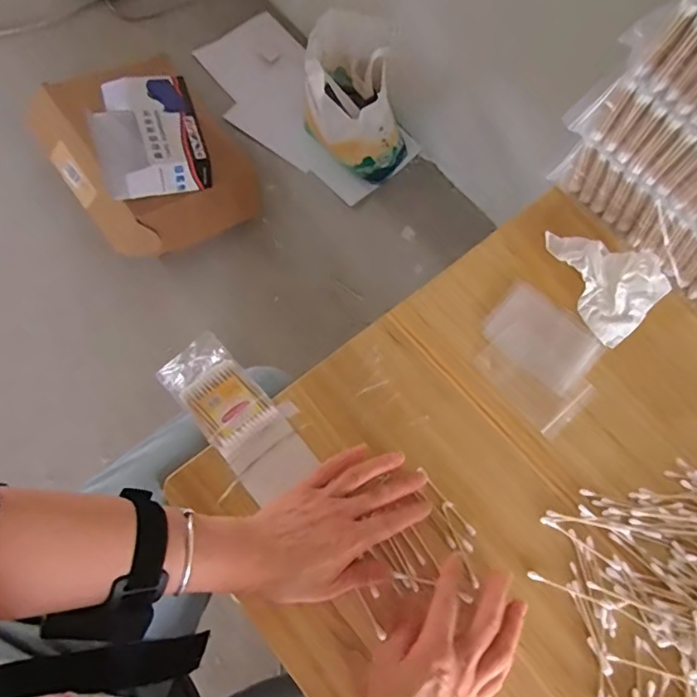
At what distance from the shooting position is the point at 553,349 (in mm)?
541

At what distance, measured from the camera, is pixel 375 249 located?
137.4 cm

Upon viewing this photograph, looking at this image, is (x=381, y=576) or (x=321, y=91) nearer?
(x=381, y=576)

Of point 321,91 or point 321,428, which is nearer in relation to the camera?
point 321,428

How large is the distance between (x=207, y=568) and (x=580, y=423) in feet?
1.232

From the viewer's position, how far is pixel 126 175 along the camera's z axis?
1366 mm

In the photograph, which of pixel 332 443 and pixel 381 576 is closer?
pixel 381 576

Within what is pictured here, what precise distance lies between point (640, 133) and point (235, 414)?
466mm

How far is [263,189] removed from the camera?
5.044ft

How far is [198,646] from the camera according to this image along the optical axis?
0.511m

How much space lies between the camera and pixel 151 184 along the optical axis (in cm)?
136.7

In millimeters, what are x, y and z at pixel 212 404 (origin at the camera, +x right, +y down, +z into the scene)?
(-128, 54, 516)

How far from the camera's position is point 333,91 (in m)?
1.230

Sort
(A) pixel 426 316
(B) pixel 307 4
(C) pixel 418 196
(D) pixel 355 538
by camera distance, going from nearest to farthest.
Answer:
(D) pixel 355 538
(A) pixel 426 316
(C) pixel 418 196
(B) pixel 307 4

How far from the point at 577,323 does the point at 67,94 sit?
198.0cm

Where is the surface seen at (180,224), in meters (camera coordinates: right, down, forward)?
(-0.431, -0.318, 1.415)

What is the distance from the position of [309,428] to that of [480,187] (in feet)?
3.832

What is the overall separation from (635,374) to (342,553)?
14.17 inches

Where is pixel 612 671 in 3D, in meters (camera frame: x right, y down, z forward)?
(0.228, 0.279, 0.450)

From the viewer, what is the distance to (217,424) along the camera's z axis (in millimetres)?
511

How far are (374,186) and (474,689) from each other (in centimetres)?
136.5

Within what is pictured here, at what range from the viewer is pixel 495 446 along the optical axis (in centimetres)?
52.4

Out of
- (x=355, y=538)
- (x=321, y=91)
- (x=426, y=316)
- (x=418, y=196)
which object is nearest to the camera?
(x=355, y=538)
